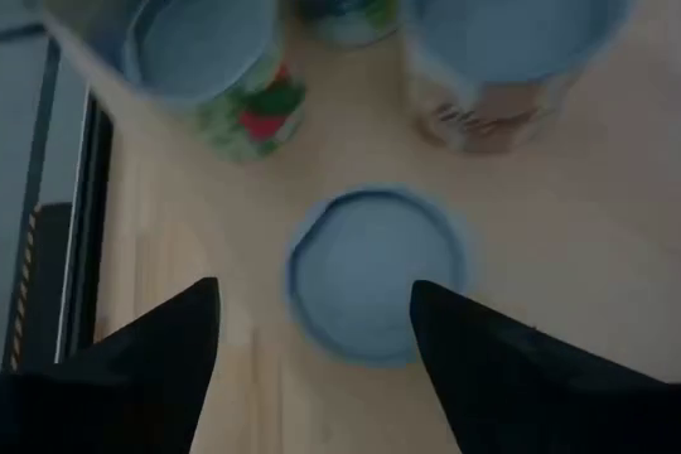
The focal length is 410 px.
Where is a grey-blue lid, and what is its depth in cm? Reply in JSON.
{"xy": [378, 241], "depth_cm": 14.8}
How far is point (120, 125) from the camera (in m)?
0.230
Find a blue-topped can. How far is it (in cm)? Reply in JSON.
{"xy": [351, 23], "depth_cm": 18.3}
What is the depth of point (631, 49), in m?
0.166
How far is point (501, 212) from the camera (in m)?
0.165
